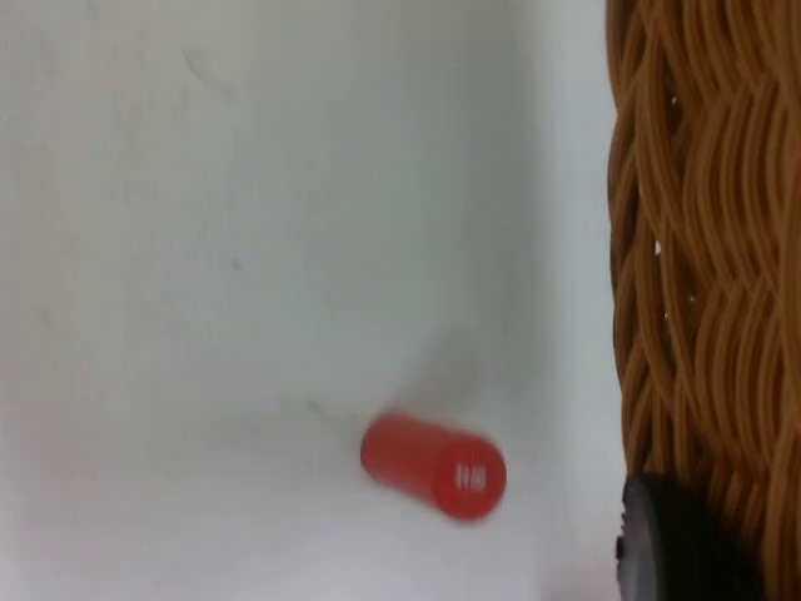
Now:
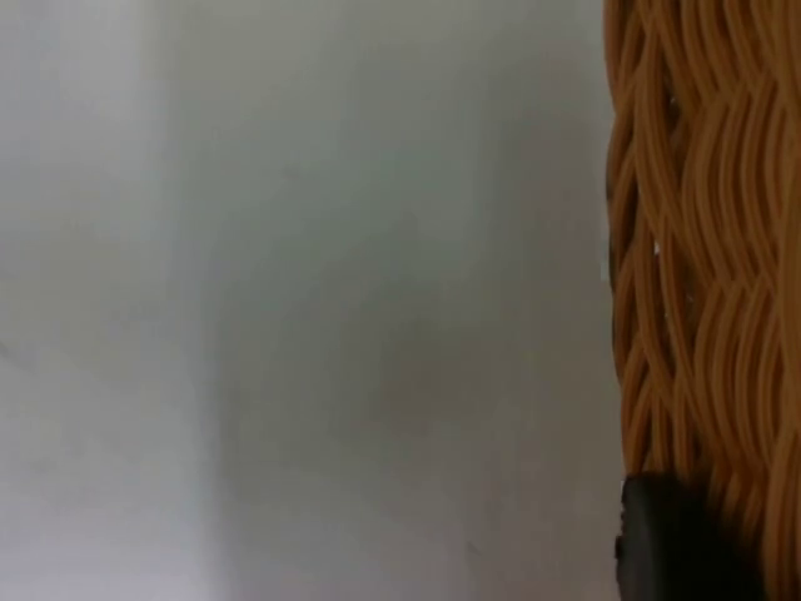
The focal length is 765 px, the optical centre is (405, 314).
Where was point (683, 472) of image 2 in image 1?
on the gripper
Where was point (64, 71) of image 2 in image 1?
out of view
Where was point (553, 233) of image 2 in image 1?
[519, 29]
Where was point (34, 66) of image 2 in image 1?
out of view
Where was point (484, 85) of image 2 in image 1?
out of view
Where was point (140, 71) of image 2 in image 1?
out of view
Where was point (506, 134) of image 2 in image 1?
out of view
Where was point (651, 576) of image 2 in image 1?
on the gripper
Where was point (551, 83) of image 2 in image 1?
out of view
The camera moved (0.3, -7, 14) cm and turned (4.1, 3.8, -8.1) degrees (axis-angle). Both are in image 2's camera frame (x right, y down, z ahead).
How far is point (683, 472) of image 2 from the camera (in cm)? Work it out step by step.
In image 1: it moves with the camera, so can't triangulate
Depth by eye ≈ 12.5 cm
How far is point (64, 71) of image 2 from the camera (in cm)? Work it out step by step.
In image 1: out of view, so can't triangulate
Depth by eye ≈ 15.0 cm
